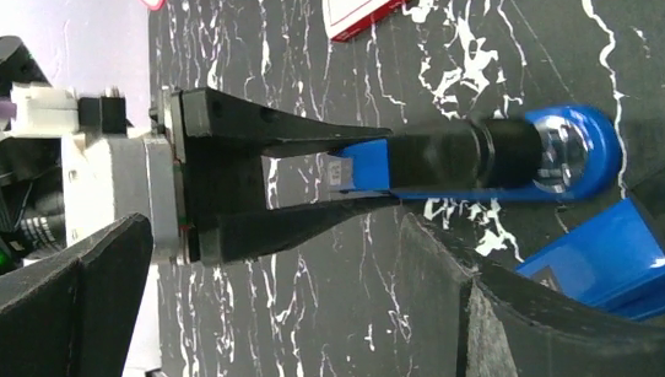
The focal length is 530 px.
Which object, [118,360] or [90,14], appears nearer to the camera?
[118,360]

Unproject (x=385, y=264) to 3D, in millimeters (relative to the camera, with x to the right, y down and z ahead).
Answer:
(31, 44, 318)

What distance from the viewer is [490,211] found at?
0.25 metres

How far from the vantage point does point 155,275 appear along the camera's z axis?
76.0 cm

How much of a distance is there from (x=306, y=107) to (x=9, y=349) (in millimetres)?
326

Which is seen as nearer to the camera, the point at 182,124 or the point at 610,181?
the point at 610,181

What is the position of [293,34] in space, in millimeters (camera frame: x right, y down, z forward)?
(-30, -118, 403)

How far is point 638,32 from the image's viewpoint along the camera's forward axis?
194 mm

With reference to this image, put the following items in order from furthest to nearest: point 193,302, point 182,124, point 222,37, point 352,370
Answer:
point 193,302 → point 222,37 → point 352,370 → point 182,124

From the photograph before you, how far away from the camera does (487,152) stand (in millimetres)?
192

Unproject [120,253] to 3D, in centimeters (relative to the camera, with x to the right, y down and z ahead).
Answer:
(-5.0, 1.5, 12.3)

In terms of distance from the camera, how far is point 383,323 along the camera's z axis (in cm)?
32.1

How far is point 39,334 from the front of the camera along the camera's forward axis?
8.4 centimetres

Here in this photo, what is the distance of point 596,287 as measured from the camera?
0.16m

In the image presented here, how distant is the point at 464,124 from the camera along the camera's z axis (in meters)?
0.20

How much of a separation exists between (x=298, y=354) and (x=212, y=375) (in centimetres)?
20.3

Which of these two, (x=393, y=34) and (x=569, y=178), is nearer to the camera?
(x=569, y=178)

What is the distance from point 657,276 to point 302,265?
0.909 feet

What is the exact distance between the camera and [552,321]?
0.242 ft

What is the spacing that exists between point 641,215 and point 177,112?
0.571ft

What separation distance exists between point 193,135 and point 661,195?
0.554 feet

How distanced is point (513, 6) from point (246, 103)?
12.8 cm

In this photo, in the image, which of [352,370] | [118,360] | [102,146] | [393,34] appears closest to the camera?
[118,360]
